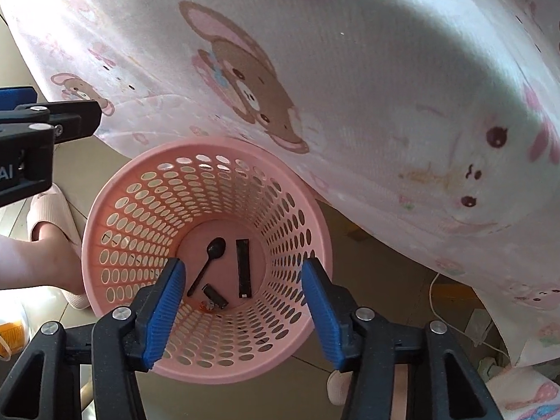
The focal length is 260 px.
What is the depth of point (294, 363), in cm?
38.9
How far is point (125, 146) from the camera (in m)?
0.360
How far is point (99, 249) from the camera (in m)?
0.243
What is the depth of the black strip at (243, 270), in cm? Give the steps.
True size ≈ 10.1 cm
Endpoints: (242, 239), (245, 297)
Size in pixels = √((245 − 242)² + (297 − 239)²) = 58 px
Depth = focal length × true size ÷ size in pixels = 260 × 10.1 ÷ 58 = 45.3 cm
